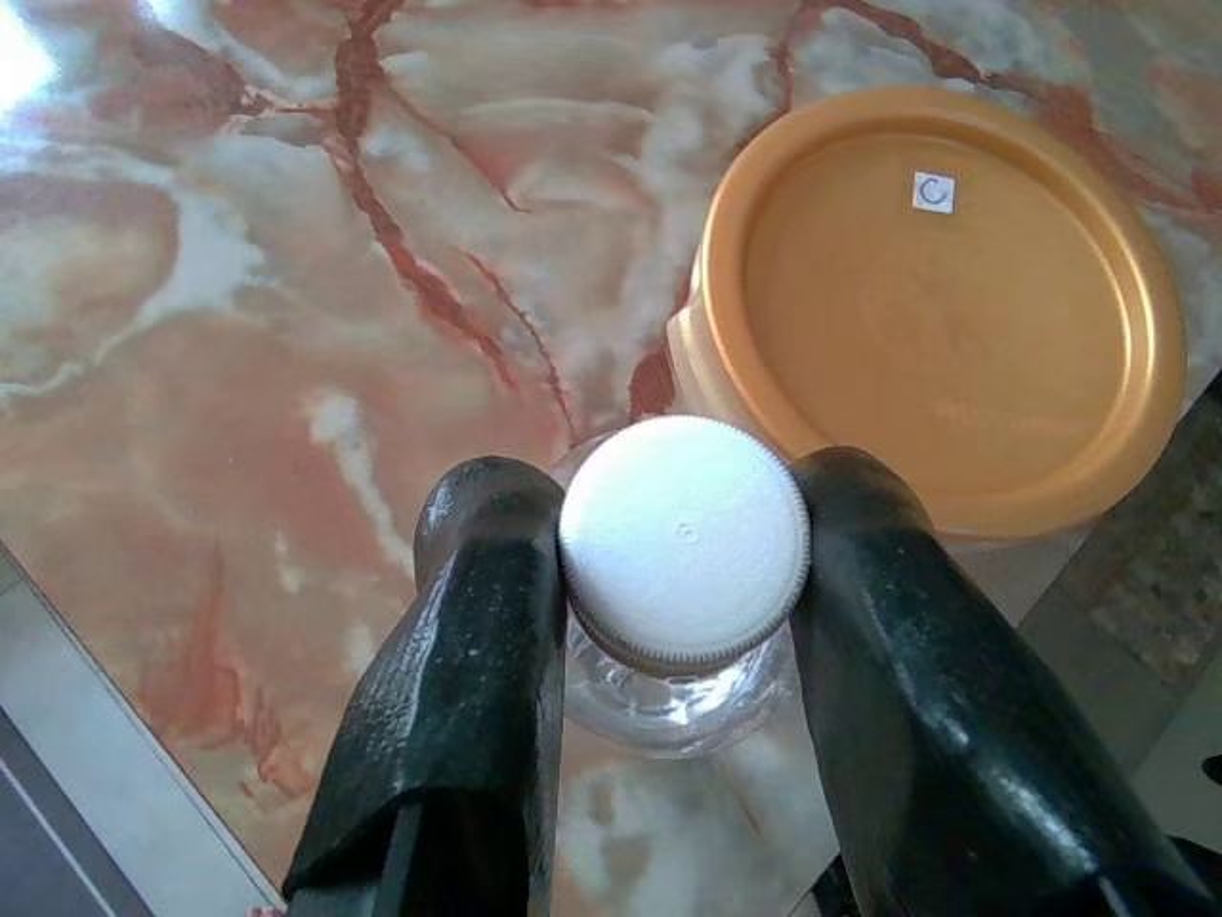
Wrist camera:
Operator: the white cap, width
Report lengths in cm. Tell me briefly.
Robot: Looks like 2.7 centimetres.
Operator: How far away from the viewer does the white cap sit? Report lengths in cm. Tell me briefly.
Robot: 8.6 centimetres.
